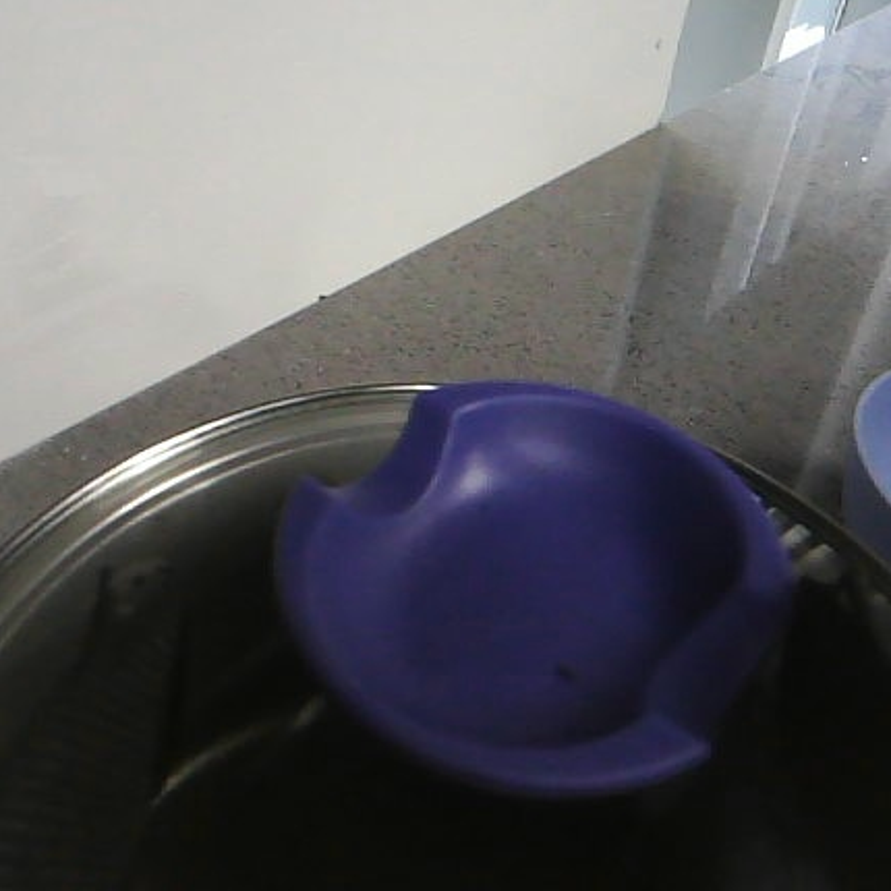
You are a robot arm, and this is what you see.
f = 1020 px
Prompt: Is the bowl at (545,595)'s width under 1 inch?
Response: no

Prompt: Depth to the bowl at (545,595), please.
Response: 5.0 inches

